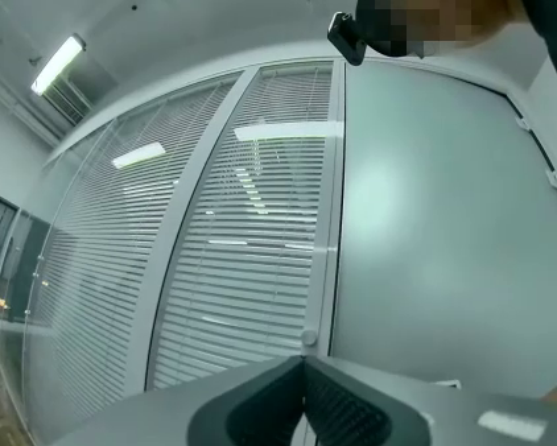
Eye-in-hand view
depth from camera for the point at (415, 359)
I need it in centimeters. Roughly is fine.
approx. 27 cm

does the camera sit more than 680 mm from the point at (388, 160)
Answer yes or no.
no

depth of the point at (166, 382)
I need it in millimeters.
approx. 351 mm

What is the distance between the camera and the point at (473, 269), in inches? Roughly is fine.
approx. 12 in

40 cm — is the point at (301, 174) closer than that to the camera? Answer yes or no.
no

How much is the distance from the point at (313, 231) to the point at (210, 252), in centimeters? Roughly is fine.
approx. 26 cm

